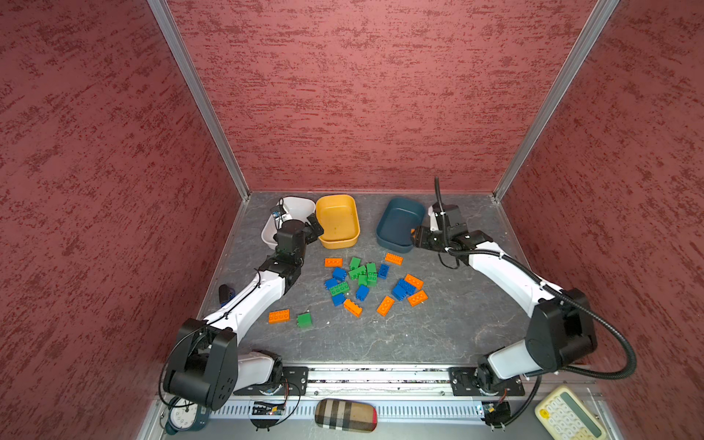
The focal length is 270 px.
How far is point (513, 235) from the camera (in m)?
1.162
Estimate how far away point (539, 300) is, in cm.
46.0
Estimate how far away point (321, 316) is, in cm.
87.7
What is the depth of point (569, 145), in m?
0.864
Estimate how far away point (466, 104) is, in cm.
93.9
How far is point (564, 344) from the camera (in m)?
0.437
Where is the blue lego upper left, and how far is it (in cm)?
(338, 273), 95.9 cm
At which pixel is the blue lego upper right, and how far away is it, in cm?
(384, 269), 97.6 cm
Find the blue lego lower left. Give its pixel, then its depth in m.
(337, 300), 0.909 m
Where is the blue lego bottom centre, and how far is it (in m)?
(362, 292), 0.931 m
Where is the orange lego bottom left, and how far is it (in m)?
(351, 307), 0.872 m
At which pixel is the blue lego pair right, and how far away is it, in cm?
(402, 289), 91.3 cm
